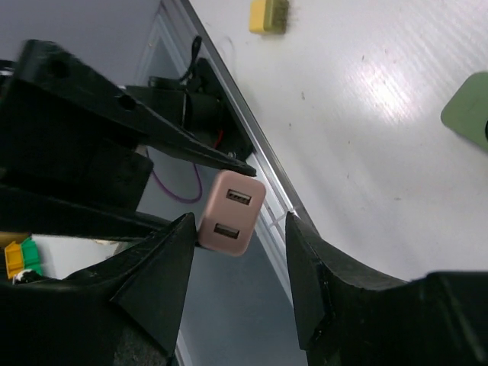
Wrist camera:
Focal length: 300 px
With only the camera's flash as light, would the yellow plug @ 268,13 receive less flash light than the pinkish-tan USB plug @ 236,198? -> yes
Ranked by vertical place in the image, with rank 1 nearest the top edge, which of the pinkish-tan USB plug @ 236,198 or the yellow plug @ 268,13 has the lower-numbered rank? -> the yellow plug
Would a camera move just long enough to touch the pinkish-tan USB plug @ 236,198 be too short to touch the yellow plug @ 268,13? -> yes
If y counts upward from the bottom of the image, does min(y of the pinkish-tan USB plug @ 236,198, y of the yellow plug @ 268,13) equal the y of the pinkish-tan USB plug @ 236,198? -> yes
